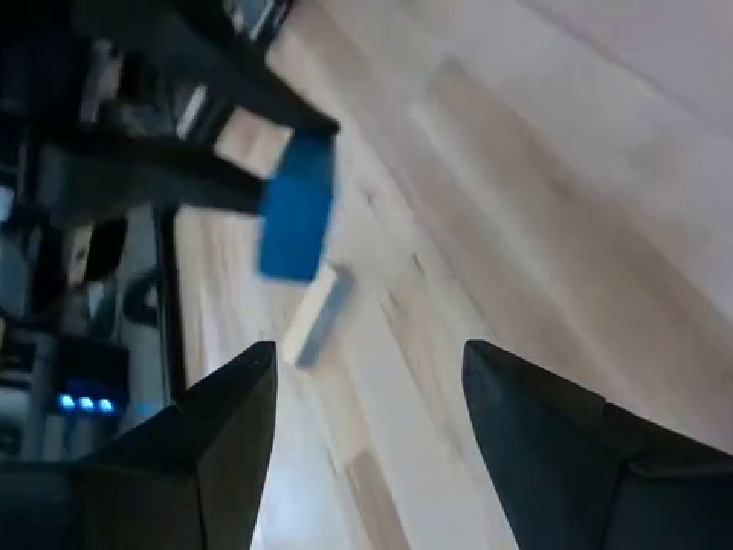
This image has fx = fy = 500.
What distance separates pixel x=687, y=23 from the camera? approx. 21.4 cm
What's farther from the viewpoint: pixel x=367, y=417 or pixel x=368, y=112? pixel x=368, y=112
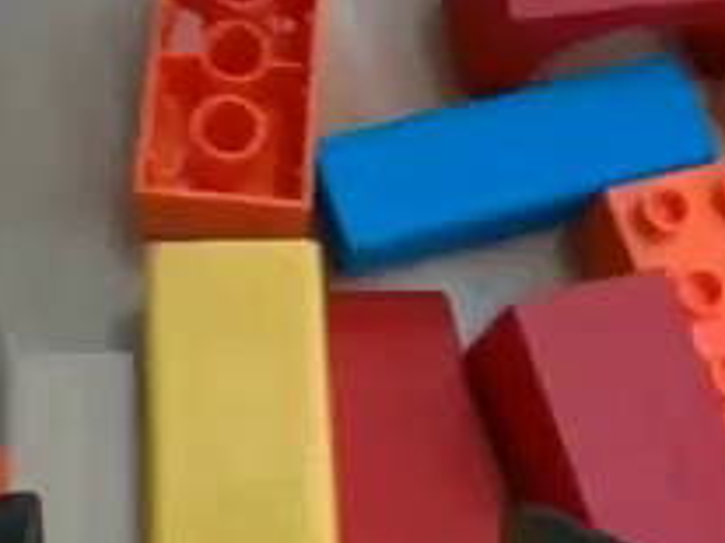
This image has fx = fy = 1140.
What distance separates pixel x=309, y=166 from the camera? approx. 20.8 cm
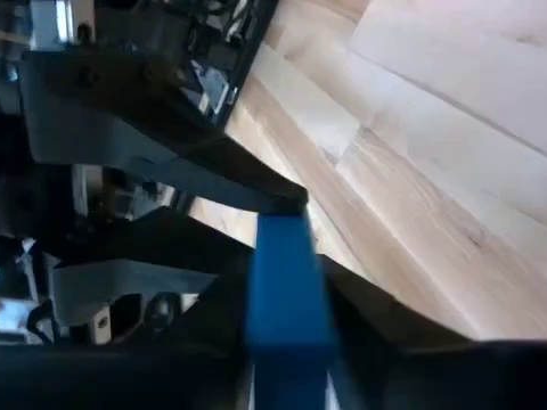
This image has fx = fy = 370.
What distance separates pixel x=33, y=242 from the camera? approx. 13.1 cm
